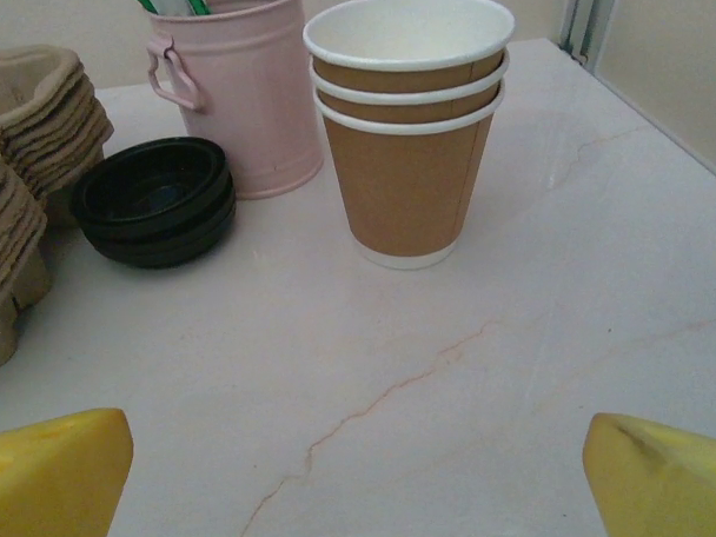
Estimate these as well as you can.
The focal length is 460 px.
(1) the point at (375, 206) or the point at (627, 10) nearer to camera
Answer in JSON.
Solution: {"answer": "point at (375, 206)"}
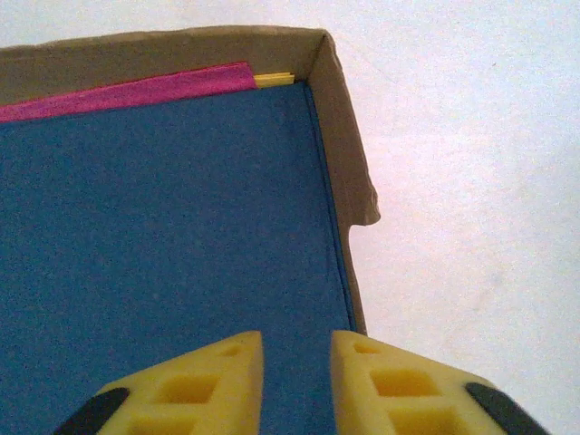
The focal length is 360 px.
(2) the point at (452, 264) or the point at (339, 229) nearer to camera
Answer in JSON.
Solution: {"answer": "point at (339, 229)"}
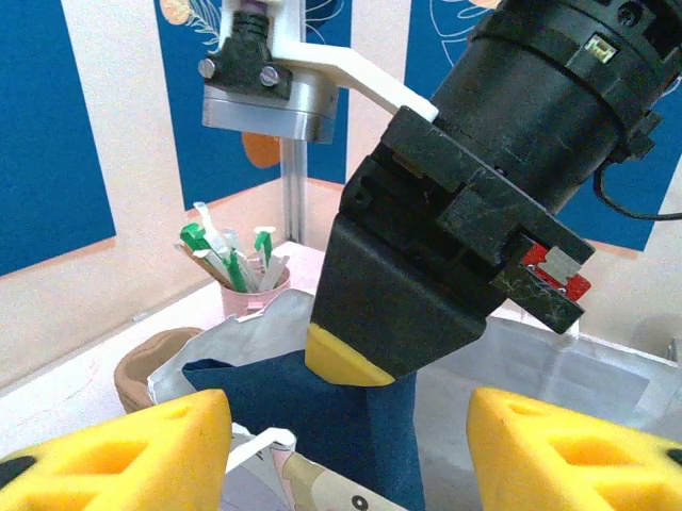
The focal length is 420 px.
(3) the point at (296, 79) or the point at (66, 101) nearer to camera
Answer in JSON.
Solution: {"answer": "point at (296, 79)"}
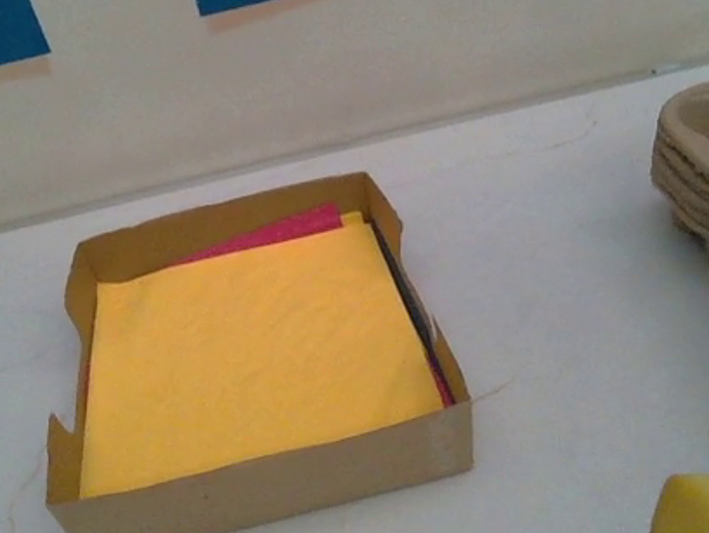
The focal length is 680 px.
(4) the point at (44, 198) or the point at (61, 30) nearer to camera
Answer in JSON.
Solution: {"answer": "point at (61, 30)"}
